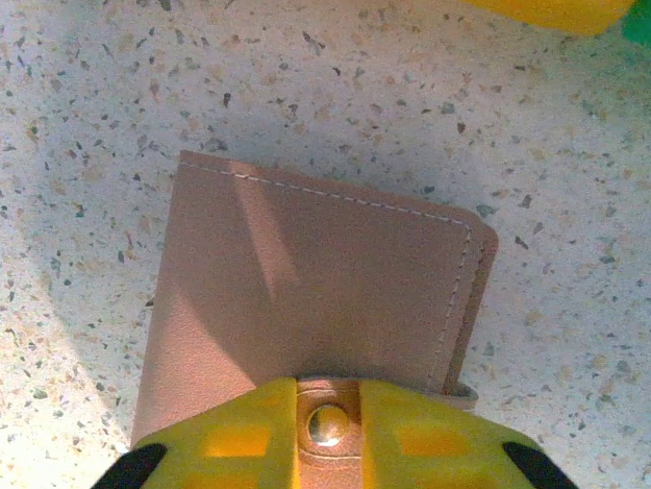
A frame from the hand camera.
the spot at column 247, row 432 distance from lens (centimeters)	7
farther from lens, the card holder at column 315, row 288 or the spot at column 115, row 168	spot at column 115, row 168
the spot at column 173, row 54 camera depth (centimeters)	11
